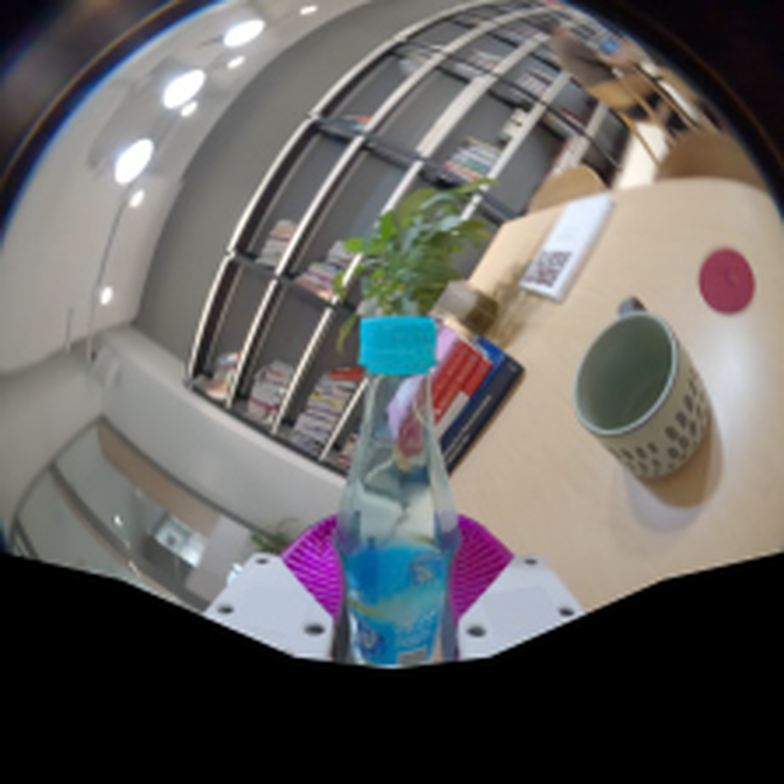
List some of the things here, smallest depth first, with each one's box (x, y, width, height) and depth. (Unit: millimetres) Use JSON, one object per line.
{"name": "white QR code sign", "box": [518, 192, 94, 109], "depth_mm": 430}
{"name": "blue book", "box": [441, 340, 84, 132], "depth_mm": 434}
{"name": "green potted plant", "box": [340, 178, 154, 172], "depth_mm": 545}
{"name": "wooden chair", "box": [528, 164, 78, 50], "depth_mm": 628}

